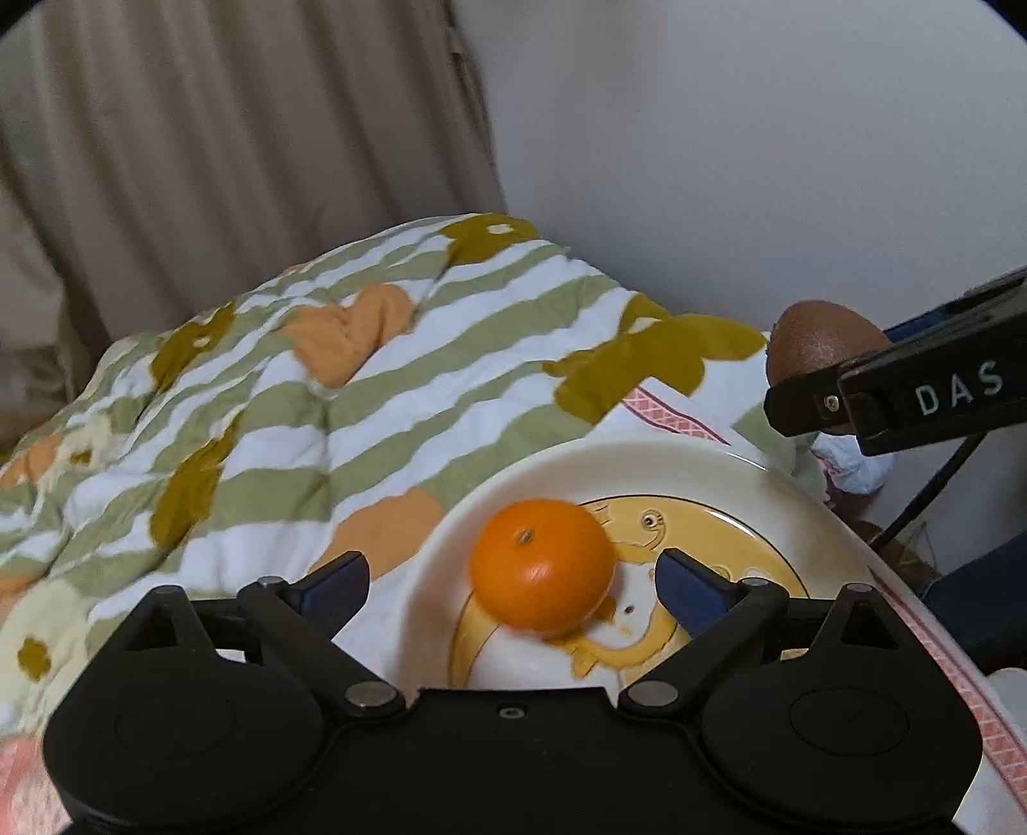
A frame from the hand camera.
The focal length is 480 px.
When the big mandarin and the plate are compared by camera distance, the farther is the plate.
